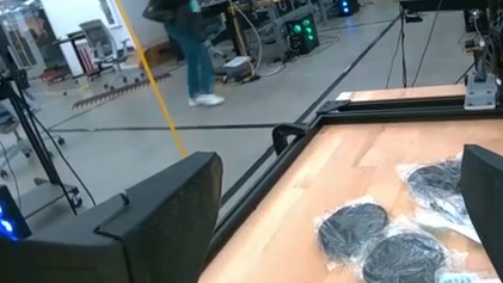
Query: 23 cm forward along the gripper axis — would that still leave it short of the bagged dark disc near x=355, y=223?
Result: Yes
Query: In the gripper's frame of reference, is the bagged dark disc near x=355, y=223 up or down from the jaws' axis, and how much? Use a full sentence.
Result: The gripper's vertical error to the bagged dark disc near x=355, y=223, expressed in its own frame, is 26.5 cm down.
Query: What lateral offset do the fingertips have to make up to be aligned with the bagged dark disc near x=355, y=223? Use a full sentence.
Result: Seen from the wrist camera, the bagged dark disc near x=355, y=223 is offset from the fingertips by 5.2 cm right.
